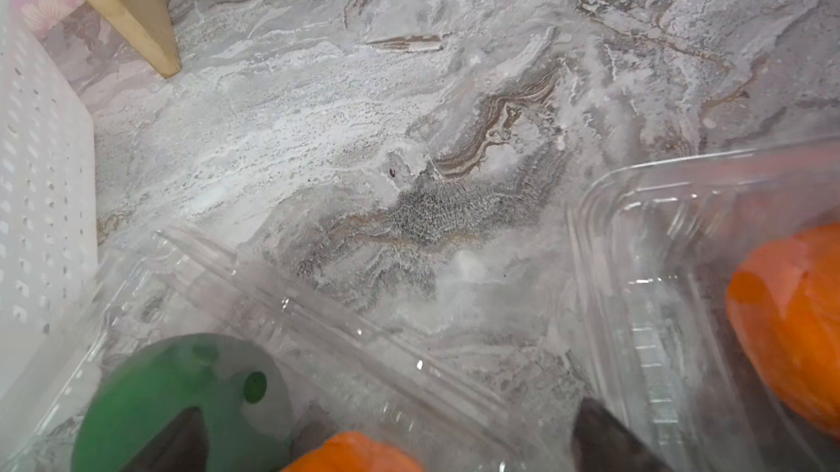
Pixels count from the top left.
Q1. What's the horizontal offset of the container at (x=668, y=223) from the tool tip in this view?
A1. Right: 11.5 centimeters

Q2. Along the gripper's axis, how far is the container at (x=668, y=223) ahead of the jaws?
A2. ~9.0 centimeters

